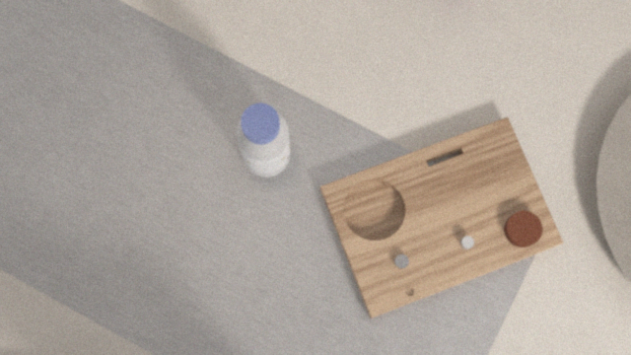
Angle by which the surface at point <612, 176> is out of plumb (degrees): 66
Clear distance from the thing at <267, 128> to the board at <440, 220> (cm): 4
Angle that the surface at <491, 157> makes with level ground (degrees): 0
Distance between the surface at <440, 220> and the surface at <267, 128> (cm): 18
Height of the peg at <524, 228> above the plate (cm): 1
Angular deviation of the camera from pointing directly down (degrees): 12
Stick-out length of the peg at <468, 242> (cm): 1
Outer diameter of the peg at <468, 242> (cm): 1
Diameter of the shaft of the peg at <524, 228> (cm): 3
